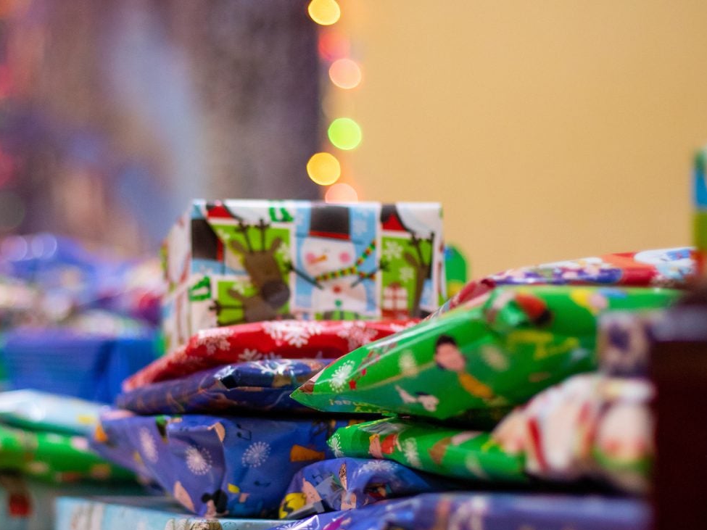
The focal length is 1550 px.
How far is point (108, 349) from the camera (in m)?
1.75
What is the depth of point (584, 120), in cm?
198.9
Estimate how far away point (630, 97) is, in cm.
190.7
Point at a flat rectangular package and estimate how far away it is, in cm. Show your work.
Pixel: (299, 263)
Edge pixels: (163, 272), (441, 254)
Apparent span = sqrt((441 - 163)^2 + (272 - 254)^2) = 279 px
Real span ≈ 25.0 cm
Distance from the camera = focal length * real span / apparent span = 1550 * 25.0 / 279 = 138.9 cm
